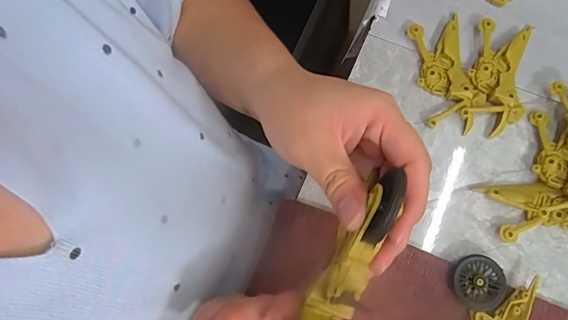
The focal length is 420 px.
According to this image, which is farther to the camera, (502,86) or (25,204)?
(502,86)

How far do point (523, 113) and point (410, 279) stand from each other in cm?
16.0

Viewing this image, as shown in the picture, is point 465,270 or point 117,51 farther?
point 465,270

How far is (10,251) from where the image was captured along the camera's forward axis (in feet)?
0.653

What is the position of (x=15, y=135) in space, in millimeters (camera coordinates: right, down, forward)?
(-113, -10, 198)

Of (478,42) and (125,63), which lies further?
(478,42)

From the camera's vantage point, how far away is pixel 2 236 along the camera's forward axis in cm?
19.6

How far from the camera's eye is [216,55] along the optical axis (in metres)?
0.297

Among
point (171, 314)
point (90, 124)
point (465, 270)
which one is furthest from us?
point (465, 270)

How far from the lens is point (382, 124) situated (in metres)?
0.211

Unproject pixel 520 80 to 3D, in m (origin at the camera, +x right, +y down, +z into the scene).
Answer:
(0.203, -0.068, 0.342)

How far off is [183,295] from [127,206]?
0.068 meters

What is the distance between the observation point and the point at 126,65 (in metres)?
0.236

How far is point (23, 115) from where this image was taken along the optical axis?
0.658 ft

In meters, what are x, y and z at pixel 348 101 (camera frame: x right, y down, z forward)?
(0.035, -0.031, 0.222)

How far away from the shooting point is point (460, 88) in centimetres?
32.5

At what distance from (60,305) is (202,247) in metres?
0.080

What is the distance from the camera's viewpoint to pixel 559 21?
1.124 feet

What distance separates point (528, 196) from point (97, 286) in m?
0.288

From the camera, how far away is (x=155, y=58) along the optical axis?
0.262 meters

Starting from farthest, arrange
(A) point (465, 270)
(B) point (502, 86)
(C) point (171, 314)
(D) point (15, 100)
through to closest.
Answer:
(B) point (502, 86), (A) point (465, 270), (C) point (171, 314), (D) point (15, 100)

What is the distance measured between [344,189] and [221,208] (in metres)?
0.109

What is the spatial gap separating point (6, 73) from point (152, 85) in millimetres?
70
